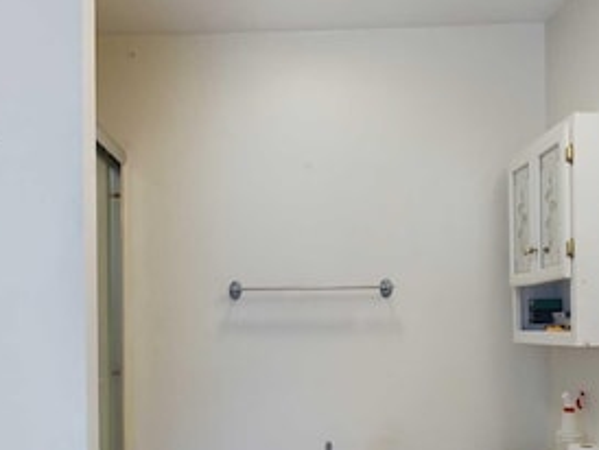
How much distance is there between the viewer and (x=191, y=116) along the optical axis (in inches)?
108

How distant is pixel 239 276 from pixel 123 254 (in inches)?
19.0

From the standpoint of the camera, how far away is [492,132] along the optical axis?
2782 mm

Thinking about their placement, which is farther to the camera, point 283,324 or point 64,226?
point 283,324

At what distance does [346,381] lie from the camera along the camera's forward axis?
2.59 metres

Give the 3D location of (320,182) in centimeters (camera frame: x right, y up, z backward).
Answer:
(7, 15, -271)

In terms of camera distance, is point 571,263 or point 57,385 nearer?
point 57,385

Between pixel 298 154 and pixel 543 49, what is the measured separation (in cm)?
105

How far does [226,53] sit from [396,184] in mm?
870

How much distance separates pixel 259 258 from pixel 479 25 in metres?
1.27

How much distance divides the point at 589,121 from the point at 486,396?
1.10m

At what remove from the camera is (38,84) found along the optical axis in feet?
5.22

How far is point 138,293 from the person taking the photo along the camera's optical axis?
2.61 m

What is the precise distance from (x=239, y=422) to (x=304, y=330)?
460 mm

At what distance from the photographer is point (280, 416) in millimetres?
2553

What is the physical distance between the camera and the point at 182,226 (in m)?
2.66

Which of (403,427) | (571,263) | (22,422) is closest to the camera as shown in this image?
(22,422)

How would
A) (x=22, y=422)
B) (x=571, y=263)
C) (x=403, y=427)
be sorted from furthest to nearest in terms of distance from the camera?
(x=403, y=427)
(x=571, y=263)
(x=22, y=422)

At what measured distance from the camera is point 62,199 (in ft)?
5.07

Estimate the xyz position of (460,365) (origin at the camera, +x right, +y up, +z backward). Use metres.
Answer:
(0.64, -0.58, -2.61)

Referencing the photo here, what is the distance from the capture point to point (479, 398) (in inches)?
102

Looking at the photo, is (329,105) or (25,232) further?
(329,105)

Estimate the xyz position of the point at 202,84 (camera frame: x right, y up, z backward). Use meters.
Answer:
(-0.41, 0.55, -2.76)
